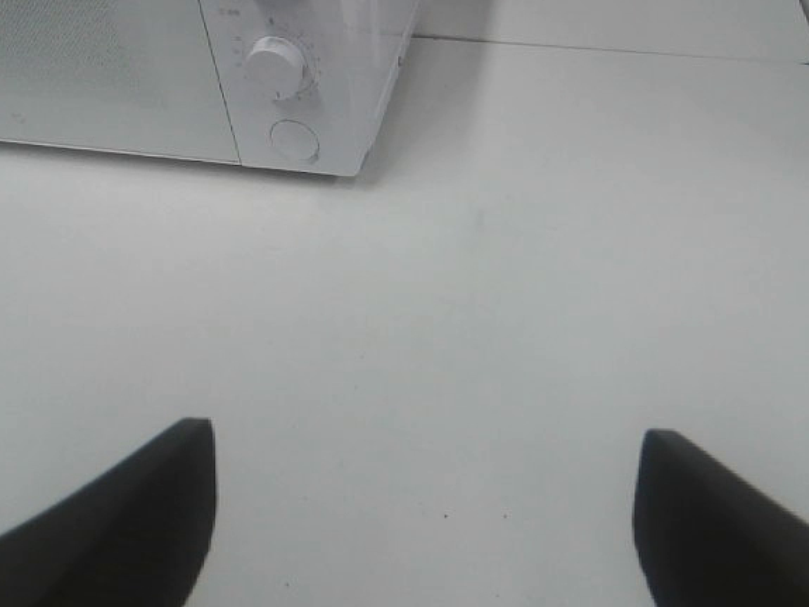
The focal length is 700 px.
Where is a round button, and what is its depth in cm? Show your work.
Position in the image: (297, 142)
Endpoints: (270, 136), (318, 145)
Size in the image = √((318 - 270)² + (145 - 136)²) = 49 px
Actual size ≈ 3.5 cm
Depth = focal length · actual size / size in the image = 700 · 3.5 / 49 = 50.0 cm
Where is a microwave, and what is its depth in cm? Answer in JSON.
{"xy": [253, 72], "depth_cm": 45.7}
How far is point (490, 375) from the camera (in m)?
0.425
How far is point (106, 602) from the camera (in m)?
0.079
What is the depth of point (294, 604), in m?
0.338
